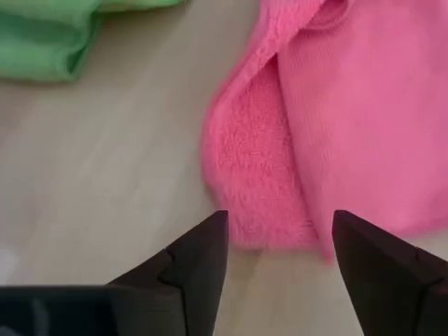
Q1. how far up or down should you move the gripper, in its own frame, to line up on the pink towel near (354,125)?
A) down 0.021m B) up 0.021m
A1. B)

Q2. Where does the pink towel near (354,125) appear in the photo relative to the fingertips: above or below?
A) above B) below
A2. A)

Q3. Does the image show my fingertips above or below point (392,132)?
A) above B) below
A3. B)

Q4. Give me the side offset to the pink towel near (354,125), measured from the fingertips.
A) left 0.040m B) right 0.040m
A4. B)

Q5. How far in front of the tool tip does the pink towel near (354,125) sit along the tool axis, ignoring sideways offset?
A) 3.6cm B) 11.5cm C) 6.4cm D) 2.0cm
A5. C)

